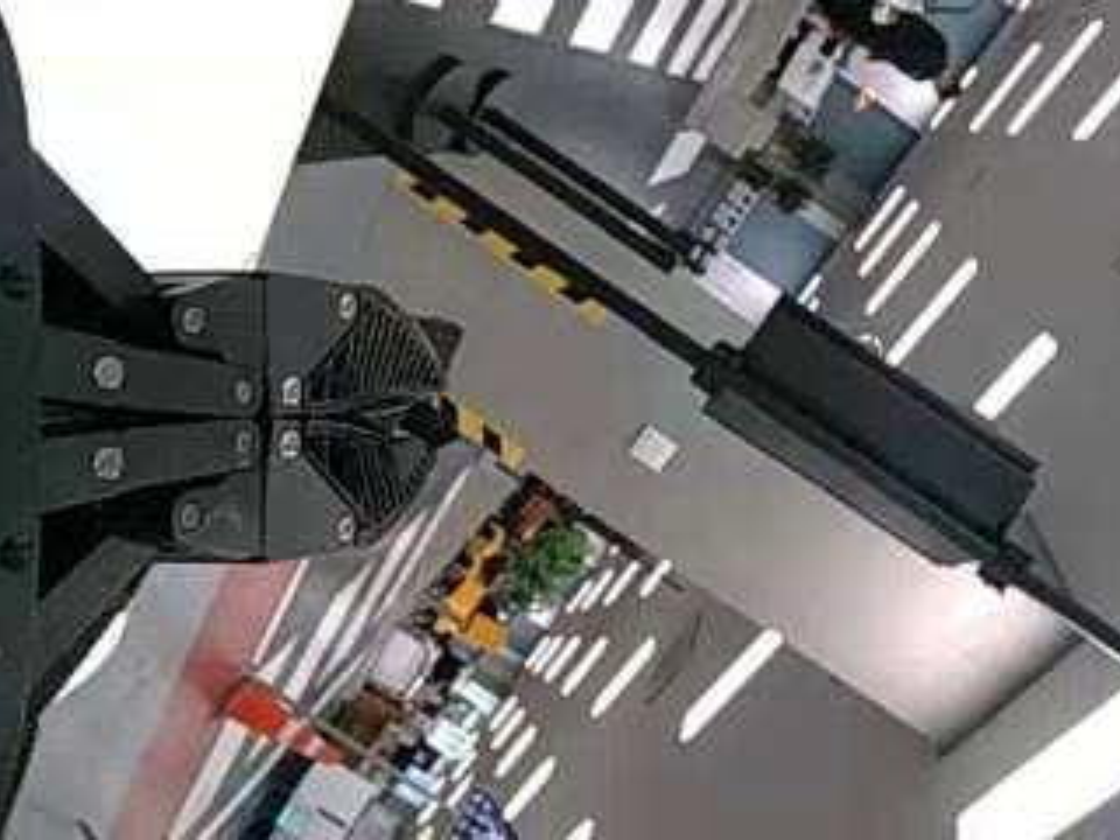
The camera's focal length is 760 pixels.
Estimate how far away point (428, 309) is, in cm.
248.7
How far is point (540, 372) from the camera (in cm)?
250.0
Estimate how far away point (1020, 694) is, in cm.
259.1
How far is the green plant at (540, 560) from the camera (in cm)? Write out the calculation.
Physical size ≈ 99.2 cm
Edge pixels: (511, 586), (577, 528)
Apparent size = √((577 − 511)² + (586 − 528)²) = 88 px
Depth = focal length × physical size ÷ apparent size = 760 × 99.2 ÷ 88 = 856.7 cm
